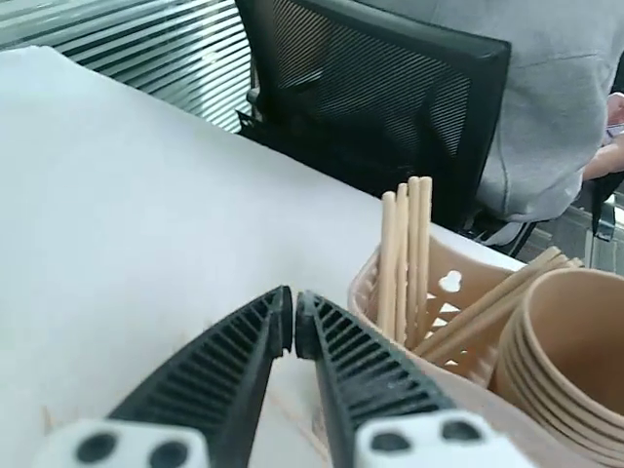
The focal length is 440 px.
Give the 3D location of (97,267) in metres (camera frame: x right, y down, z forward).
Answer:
(-0.190, 0.036, 0.405)

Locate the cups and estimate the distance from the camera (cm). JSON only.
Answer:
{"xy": [575, 341], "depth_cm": 21.9}

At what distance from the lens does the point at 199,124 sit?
22.59 inches

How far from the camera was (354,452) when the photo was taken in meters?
0.076

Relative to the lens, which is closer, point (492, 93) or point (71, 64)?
point (492, 93)

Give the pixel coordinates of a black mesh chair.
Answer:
(390,88)

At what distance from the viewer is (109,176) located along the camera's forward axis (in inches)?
19.23

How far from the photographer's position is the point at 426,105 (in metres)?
0.495

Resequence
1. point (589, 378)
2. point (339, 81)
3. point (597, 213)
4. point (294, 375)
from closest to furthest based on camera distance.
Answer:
point (589, 378)
point (294, 375)
point (339, 81)
point (597, 213)

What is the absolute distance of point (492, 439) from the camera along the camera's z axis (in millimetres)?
75

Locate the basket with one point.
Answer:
[453, 293]

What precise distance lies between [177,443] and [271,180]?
1.469 ft

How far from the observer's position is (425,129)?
52.1 cm

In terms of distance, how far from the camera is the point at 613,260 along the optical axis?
164.5 centimetres

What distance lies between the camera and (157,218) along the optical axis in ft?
1.492

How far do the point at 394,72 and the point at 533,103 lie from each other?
0.613 feet

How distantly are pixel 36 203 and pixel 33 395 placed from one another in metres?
0.214

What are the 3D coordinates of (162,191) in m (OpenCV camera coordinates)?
(-0.157, -0.040, 0.482)

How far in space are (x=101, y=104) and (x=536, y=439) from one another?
59.5 centimetres

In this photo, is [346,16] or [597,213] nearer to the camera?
[346,16]
